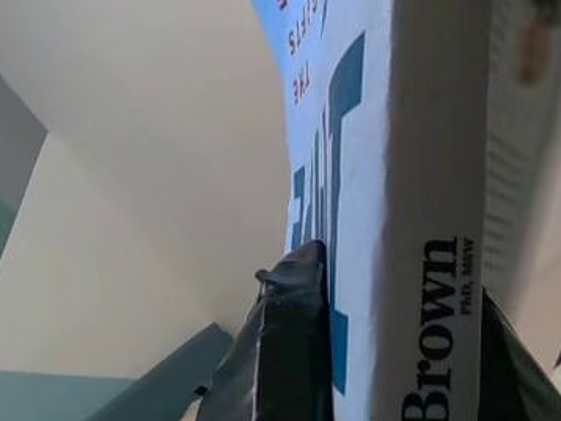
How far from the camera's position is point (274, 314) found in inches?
2.99

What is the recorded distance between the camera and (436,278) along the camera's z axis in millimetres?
63

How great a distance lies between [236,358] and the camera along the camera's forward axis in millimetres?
76

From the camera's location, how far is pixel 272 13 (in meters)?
0.169

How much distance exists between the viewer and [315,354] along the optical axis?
0.072 meters
